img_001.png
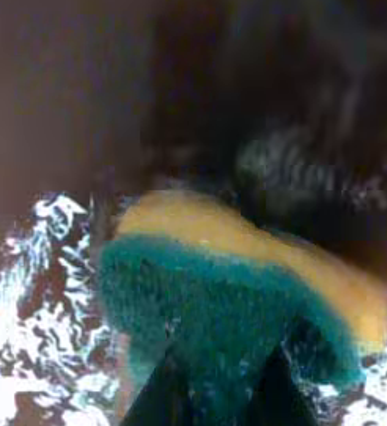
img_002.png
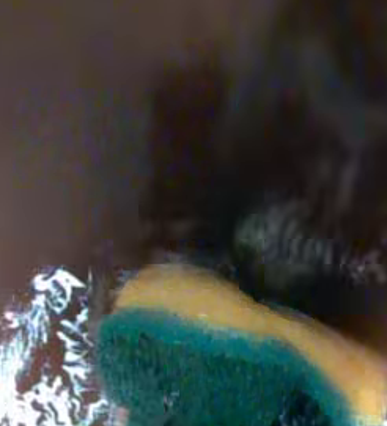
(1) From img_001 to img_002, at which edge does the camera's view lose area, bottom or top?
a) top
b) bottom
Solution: b
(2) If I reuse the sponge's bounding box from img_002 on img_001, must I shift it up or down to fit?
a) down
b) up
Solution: b
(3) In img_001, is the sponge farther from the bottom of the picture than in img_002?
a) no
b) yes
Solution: b
